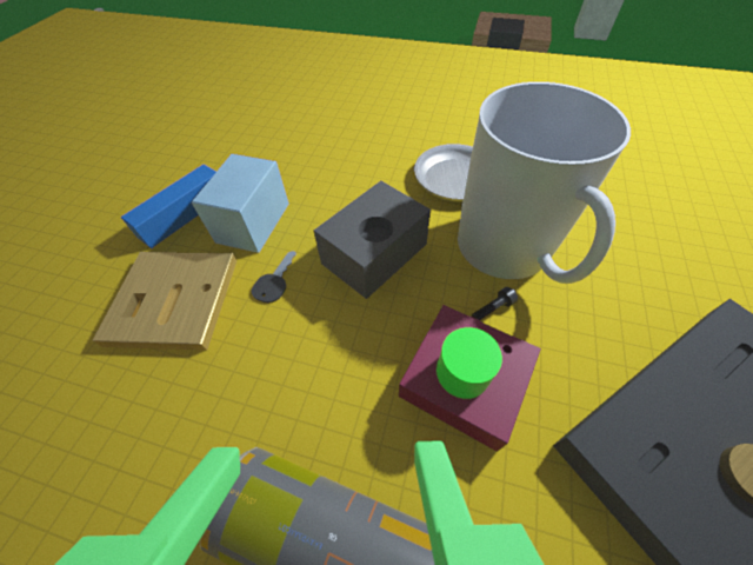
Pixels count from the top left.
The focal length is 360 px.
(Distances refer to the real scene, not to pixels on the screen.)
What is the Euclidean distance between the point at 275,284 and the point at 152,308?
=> 9.8 cm
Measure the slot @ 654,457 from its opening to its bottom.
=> 0.4 cm
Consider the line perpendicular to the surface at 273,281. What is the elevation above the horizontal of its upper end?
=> 89 deg
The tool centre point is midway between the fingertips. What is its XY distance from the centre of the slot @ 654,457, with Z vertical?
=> 17.9 cm
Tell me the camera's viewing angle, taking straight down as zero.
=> 35 deg
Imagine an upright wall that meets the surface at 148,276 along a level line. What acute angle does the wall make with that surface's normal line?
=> 0 deg
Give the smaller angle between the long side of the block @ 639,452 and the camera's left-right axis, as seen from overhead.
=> 33 deg
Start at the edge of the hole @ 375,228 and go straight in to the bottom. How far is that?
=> 1.3 cm
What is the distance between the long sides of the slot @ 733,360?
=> 0.8 cm
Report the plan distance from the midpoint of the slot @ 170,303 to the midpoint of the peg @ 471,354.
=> 23.4 cm
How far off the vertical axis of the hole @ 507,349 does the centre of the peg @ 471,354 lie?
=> 3.6 cm
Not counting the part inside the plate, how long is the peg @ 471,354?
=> 2.9 cm
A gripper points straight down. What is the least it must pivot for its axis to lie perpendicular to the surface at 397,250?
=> 90 deg
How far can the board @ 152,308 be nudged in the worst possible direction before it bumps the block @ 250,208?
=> 1.4 cm
